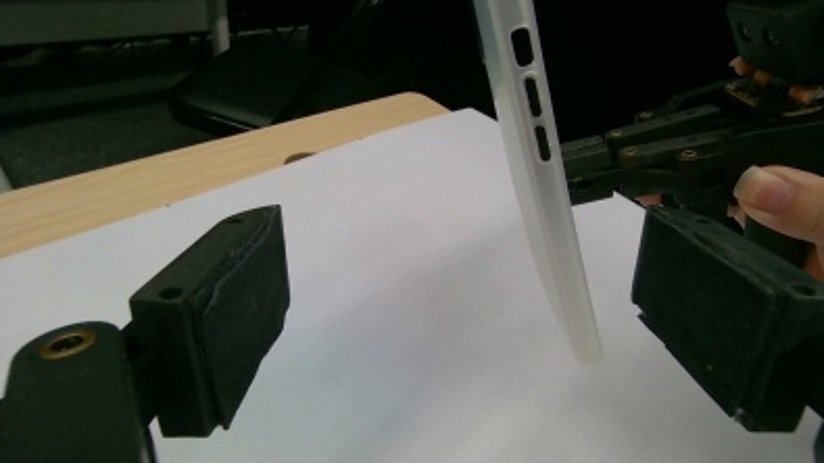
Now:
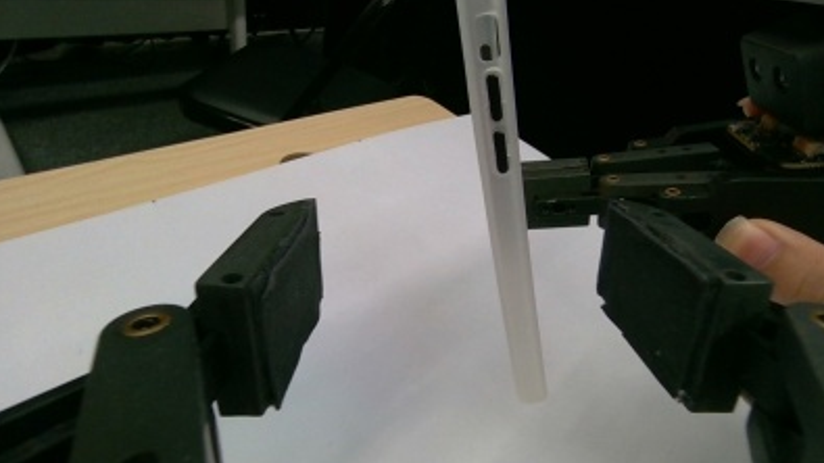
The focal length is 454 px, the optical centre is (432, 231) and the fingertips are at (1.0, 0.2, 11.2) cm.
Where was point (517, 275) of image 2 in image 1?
[569, 260]
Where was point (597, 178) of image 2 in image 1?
[615, 152]
